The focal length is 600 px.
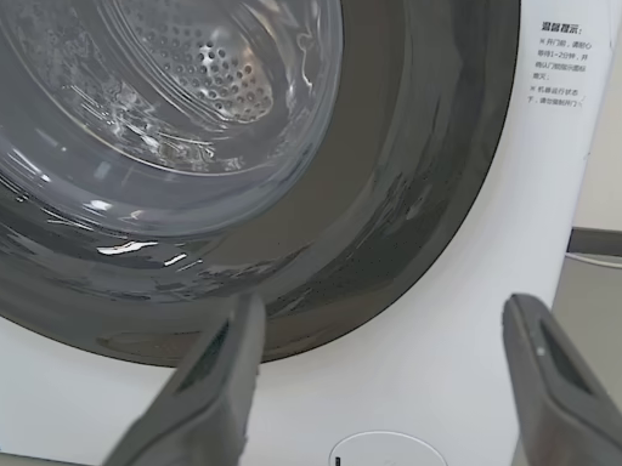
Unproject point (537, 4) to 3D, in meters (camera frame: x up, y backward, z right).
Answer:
(0.113, -0.288, 0.112)

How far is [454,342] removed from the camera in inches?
15.79

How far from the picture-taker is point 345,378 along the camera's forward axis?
438mm

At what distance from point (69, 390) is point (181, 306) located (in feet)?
0.585

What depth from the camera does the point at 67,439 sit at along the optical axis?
55.4 centimetres

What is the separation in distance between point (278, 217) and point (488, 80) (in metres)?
0.143

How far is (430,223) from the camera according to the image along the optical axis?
34.1 cm

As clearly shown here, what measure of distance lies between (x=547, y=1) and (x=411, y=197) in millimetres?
120

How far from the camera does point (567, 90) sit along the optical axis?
30.7cm

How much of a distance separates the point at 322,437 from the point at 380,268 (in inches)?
7.35

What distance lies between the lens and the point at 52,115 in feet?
1.407

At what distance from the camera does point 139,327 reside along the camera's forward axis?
418 mm

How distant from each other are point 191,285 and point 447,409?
0.207 meters

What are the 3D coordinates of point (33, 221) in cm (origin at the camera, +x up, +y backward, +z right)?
(0.7, -42.8, -18.8)

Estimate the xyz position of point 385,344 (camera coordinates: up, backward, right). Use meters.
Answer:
(-0.079, -0.413, 0.053)

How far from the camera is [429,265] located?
0.357 m

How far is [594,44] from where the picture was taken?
296mm
